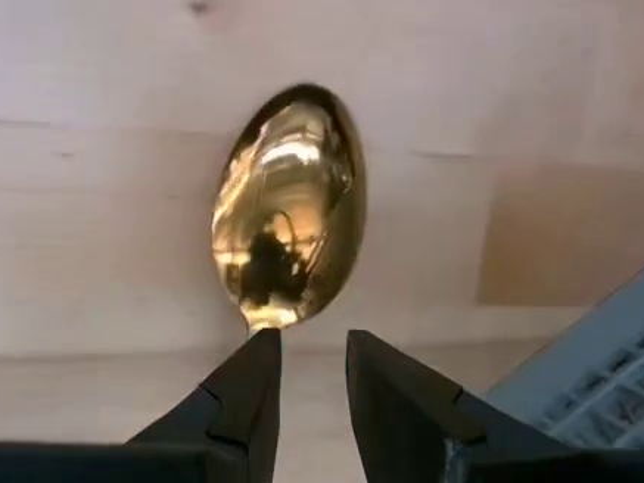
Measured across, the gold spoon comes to 4.3 cm.
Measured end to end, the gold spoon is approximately 6.5 cm.
